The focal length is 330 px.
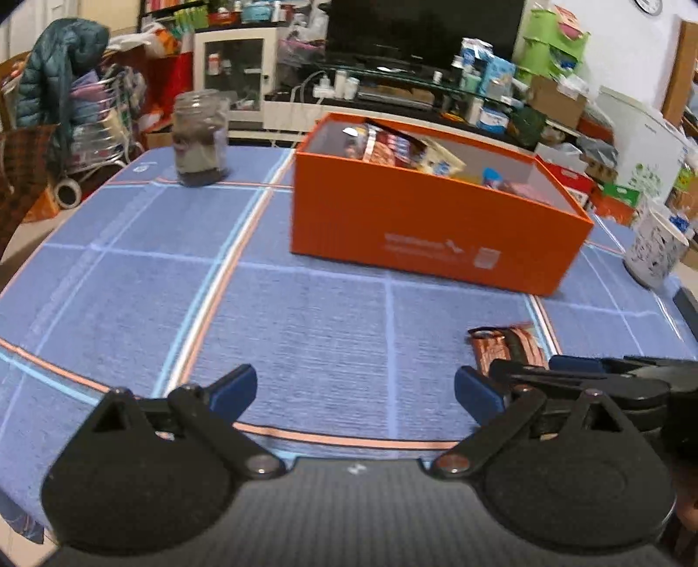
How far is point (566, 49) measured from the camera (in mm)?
1171

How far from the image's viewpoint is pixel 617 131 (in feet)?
4.143

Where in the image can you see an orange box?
(436, 227)

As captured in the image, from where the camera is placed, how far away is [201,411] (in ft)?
0.257

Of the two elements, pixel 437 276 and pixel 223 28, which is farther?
pixel 223 28

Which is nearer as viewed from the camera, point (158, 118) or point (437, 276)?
point (437, 276)

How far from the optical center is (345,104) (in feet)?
4.369

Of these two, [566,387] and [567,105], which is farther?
[567,105]

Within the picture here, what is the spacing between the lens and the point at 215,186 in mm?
398

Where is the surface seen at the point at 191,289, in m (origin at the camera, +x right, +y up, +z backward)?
(-0.149, 0.000, -0.260)

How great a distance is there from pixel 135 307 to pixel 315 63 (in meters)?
1.574

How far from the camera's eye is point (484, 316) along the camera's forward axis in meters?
0.283

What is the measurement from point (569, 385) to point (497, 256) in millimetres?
178

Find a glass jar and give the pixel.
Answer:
(201, 140)

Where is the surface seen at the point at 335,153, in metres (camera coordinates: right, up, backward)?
(-0.030, 0.168, -0.377)

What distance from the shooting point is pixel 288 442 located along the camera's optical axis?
7.13 inches

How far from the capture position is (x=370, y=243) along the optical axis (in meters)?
0.291

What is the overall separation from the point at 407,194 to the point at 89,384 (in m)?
0.295

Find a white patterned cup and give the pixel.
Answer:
[659, 249]

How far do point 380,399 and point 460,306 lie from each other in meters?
0.125
